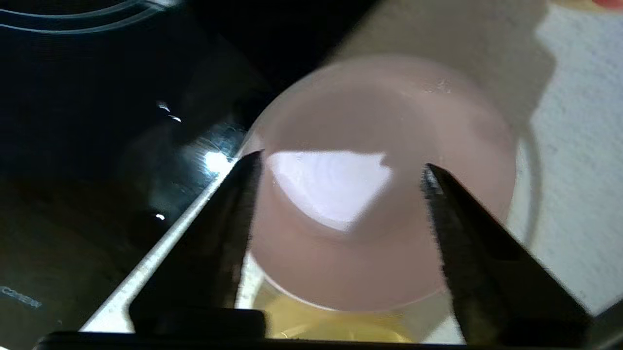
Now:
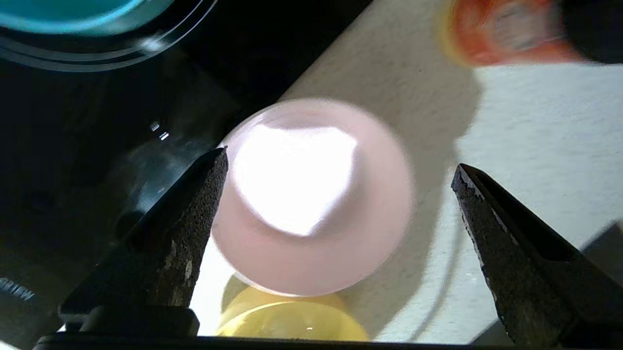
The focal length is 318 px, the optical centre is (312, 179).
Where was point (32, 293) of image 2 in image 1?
[39, 303]
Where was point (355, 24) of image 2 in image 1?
out of view
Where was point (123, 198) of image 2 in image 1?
[132, 196]
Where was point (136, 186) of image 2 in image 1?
[144, 181]
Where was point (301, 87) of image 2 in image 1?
[346, 48]
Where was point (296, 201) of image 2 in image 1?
[338, 193]
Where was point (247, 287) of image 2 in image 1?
[279, 295]
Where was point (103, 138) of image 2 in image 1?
[102, 124]
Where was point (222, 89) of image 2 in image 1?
[245, 54]
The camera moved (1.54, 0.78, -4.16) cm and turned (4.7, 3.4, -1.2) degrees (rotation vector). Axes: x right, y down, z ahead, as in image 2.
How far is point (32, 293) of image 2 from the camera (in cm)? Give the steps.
In image 1: (39, 303)
Lens distortion: small
Without the rotation = (39, 303) rotated by (-4.7, -3.4, 1.2) degrees = (-10, 336)
Disparity in y = 336 - 293 = 43 px
Pixels from centre = 336 - 179 = 157 px
Depth = (focal length × move down - pixels from centre × move ahead) / disparity = (318 × 0.78 - 157 × (-4.16)) / 43 = (248.04 - (-653.12)) / 43 = 901.16 / 43 = 21.0 cm
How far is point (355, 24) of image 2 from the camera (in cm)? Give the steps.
In image 1: out of view, so can't triangulate
Depth by eye ≈ 19.3 cm
